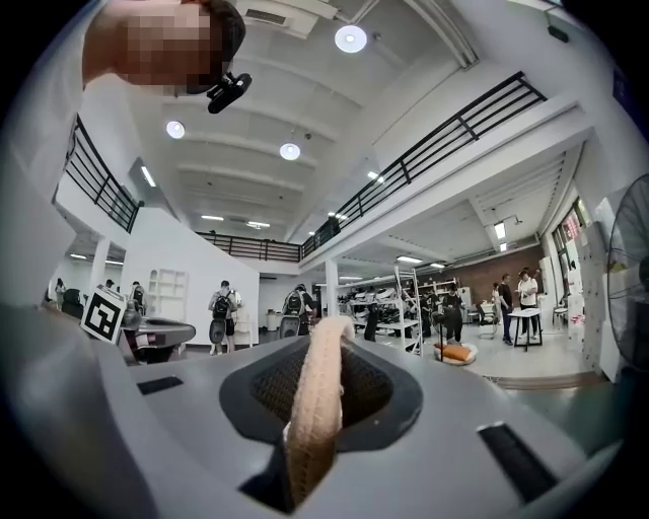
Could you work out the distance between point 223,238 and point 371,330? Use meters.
5.84 m

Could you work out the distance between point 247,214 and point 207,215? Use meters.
2.38 m

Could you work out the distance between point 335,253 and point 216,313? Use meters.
2.94 m

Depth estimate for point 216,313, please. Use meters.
2.33 m

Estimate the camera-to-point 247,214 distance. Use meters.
7.65 m

